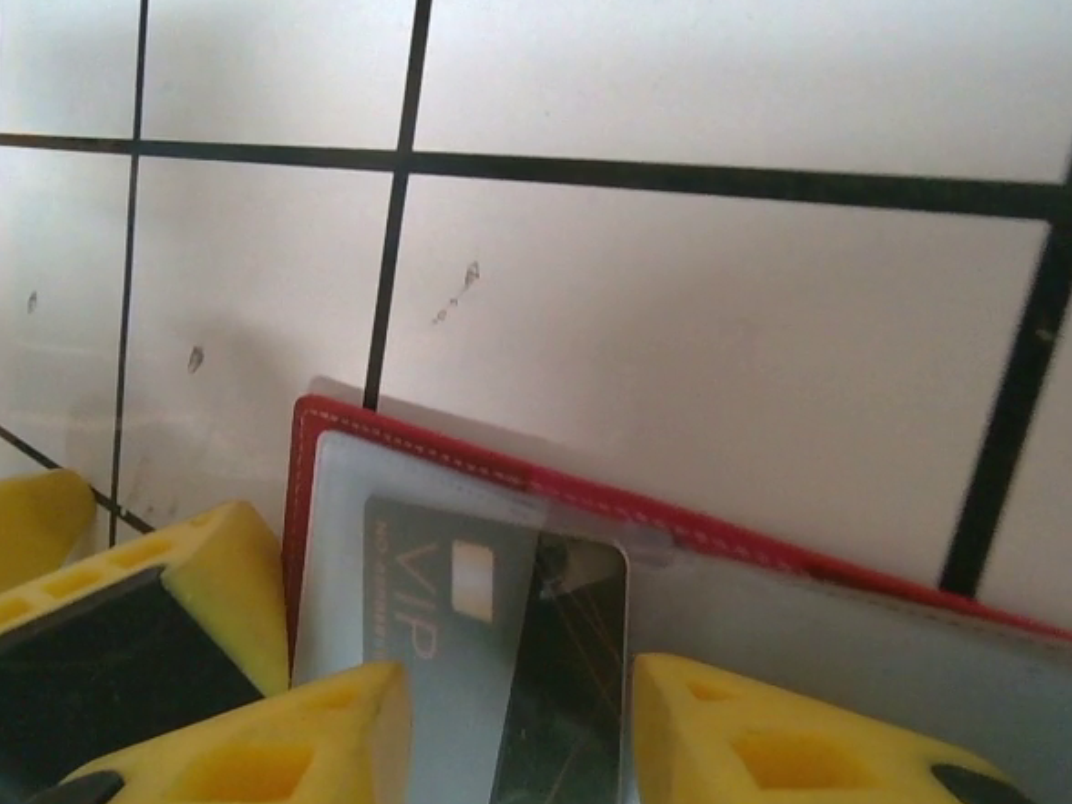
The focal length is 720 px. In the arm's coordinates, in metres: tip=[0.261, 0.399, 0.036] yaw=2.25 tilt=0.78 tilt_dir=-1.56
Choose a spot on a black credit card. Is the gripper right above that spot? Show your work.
Black credit card: at (556, 677)
Spot straight below the gripper: (590, 659)
Gap right in the image ≈ -0.007 m
Gap up in the image ≈ -0.004 m
Image right, in the arm's axes = (cos(yaw), sin(yaw)) = (cos(2.25), sin(2.25)) = (-0.628, 0.778)
Image up, in the arm's axes = (-sin(yaw), cos(yaw)) = (-0.778, -0.628)
Move = gap right · image right + gap up · image up = -0.007 · (-0.628, 0.778) + (-0.004) · (-0.778, -0.628) = (0.008, -0.003) m
Target = tip + move = (0.261, 0.399) + (0.008, -0.003) = (0.269, 0.396) m
Length of the move = √(0.008² + (-0.003)²) = 0.009 m
Lined up (within 0.02 m)? 0.009 < 0.02, so yes
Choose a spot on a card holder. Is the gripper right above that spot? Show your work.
Card holder: at (467, 463)
Spot straight below the gripper: (590, 659)
Gap right in the image ≈ -0.024 m
Gap up in the image ≈ 0.029 m
Image right, in the arm's axes = (cos(yaw), sin(yaw)) = (cos(2.25), sin(2.25)) = (-0.628, 0.778)
Image up, in the arm's axes = (-sin(yaw), cos(yaw)) = (-0.778, -0.628)
Move = gap right · image right + gap up · image up = -0.024 · (-0.628, 0.778) + 0.029 · (-0.778, -0.628) = (-0.007, -0.037) m
Target = tip + move = (0.261, 0.399) + (-0.007, -0.037) = (0.254, 0.362) m
Length of the move = √((-0.007)² + (-0.037)²) = 0.038 m
Lined up (within 0.02 m)? 0.038 ≥ 0.02, so no
